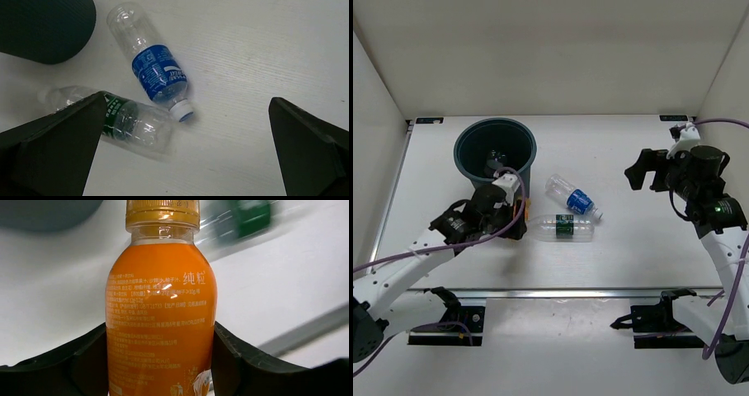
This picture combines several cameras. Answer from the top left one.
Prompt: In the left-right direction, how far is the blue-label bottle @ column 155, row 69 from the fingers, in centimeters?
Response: Left 5.6 centimeters.

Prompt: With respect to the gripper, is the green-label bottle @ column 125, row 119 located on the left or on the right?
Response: Left.

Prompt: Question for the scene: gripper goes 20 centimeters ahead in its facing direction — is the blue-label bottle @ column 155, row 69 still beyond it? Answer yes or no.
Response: No.

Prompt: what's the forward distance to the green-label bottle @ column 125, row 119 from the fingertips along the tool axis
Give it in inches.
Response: 4.3 inches.

